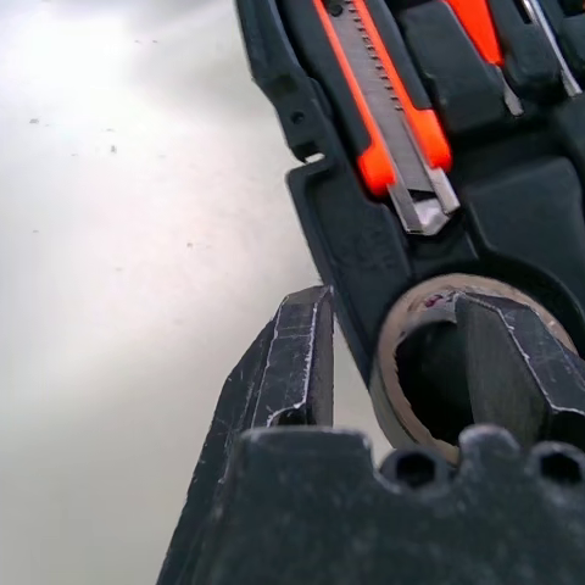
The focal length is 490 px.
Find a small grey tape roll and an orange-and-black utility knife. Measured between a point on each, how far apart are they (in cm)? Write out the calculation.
Small grey tape roll: at (429, 304), depth ≈ 12.8 cm
Orange-and-black utility knife: at (347, 42), depth ≈ 15.0 cm
Offset in the image plane ≈ 8.4 cm
Depth offset = 15.0 - 12.8 = 2.2 cm
Total distance = √(offset in the image plane² + depth offset²) = √(8.4² + 2.2²) = 8.7 cm
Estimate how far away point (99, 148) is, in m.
0.175
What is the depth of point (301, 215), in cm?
13.5
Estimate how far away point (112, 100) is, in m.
0.181
